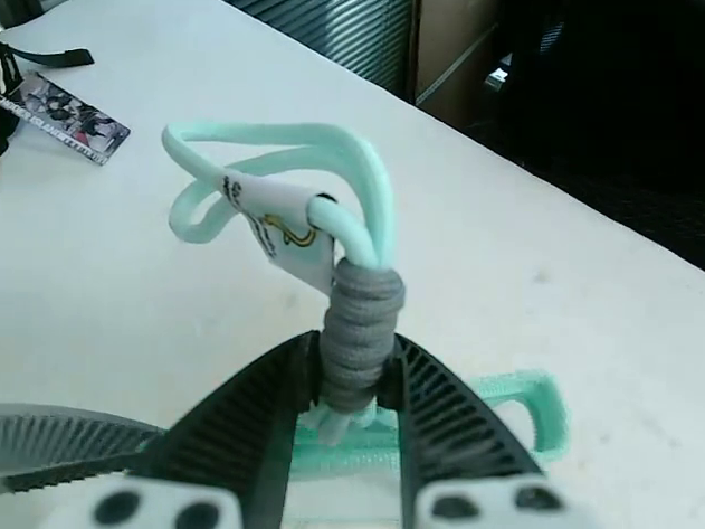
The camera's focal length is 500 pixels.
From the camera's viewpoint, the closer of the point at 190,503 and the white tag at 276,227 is the point at 190,503.
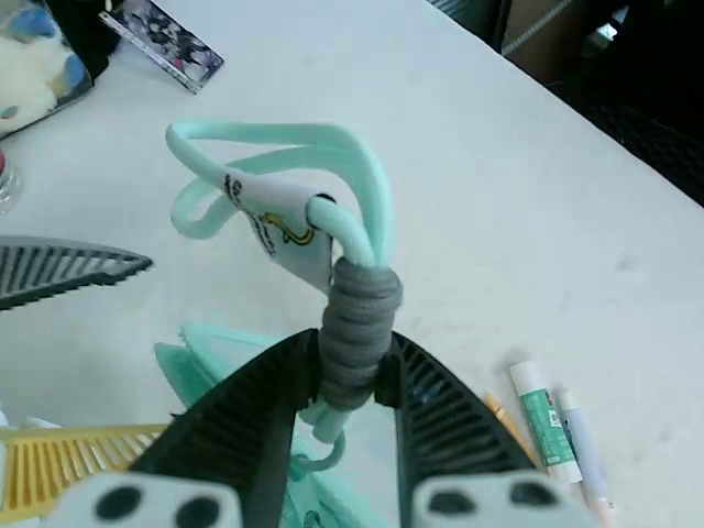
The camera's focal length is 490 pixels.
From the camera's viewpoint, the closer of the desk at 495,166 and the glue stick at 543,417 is the glue stick.
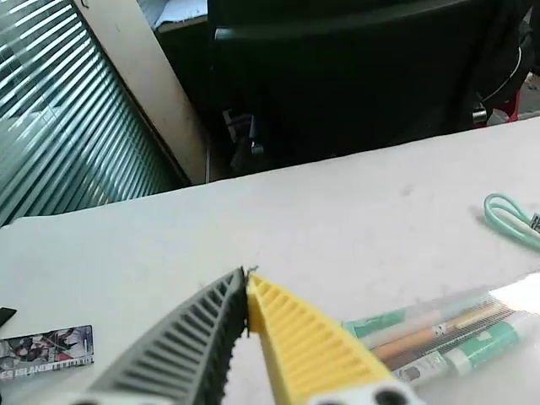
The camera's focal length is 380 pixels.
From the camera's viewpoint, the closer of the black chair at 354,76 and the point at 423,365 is the point at 423,365.
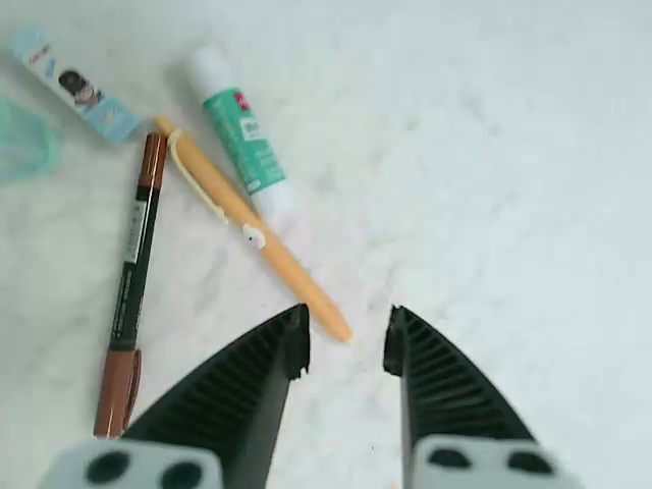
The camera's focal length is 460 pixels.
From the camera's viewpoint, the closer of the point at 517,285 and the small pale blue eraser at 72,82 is the small pale blue eraser at 72,82.
